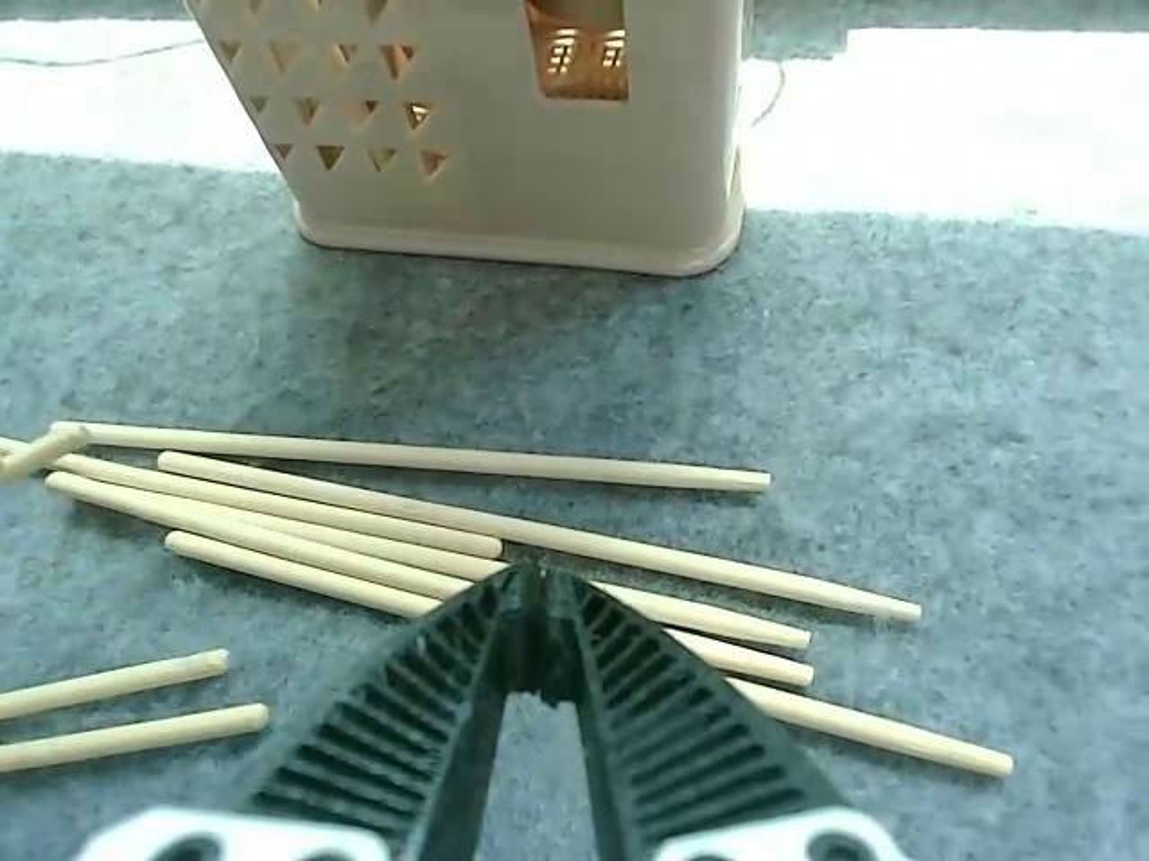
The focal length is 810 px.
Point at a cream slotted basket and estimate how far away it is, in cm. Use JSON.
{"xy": [499, 130], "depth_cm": 21.1}
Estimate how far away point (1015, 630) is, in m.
0.175
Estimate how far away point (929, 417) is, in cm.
20.6
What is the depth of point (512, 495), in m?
0.204
